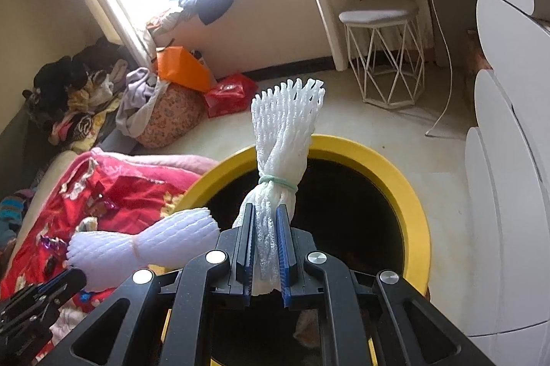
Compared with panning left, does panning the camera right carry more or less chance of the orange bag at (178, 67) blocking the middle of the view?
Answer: less
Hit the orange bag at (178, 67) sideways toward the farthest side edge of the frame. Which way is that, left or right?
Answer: right
